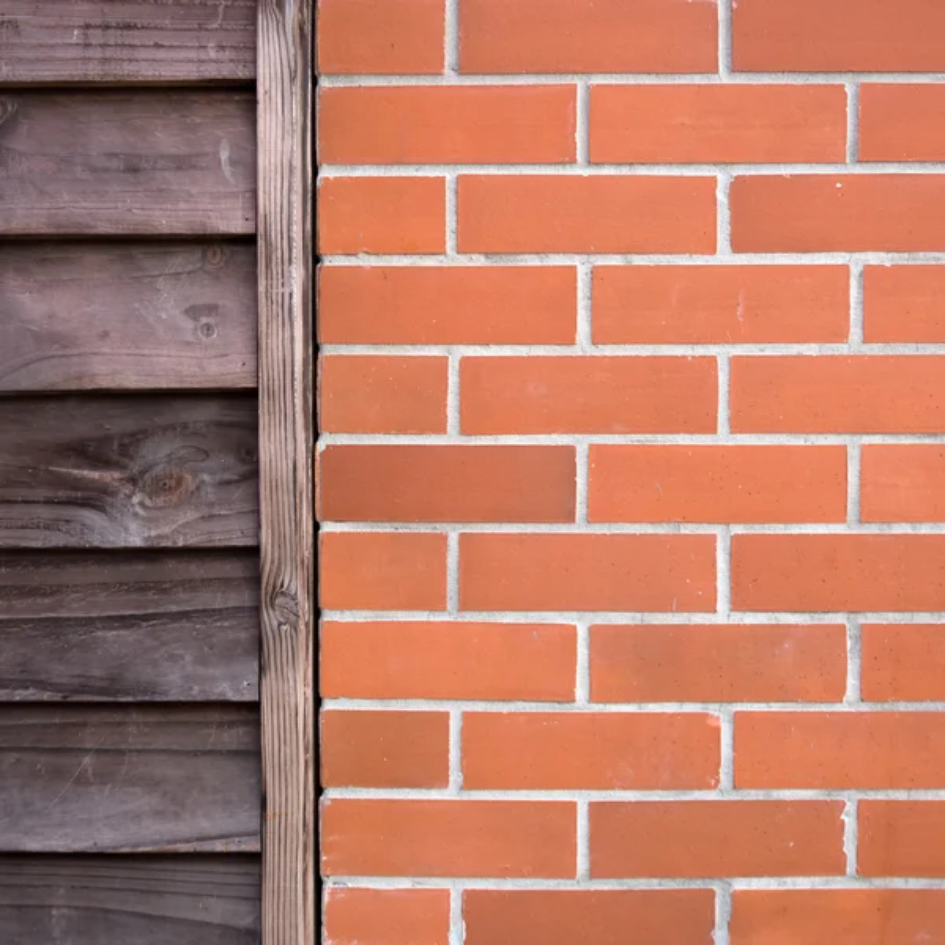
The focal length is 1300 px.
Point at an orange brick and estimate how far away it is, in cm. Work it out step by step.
Position in the image: (589, 750)
Opposite edges: (463, 750), (718, 750)
Size in the image = 718 − 463 = 255 px
Physical size ≈ 21.5 cm
Distance from the camera = focal length × physical size ÷ size in the image = 1300 × 21.5 ÷ 255 = 109.6 cm
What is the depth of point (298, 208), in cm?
109.6
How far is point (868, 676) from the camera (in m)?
1.10
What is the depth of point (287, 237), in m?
1.10
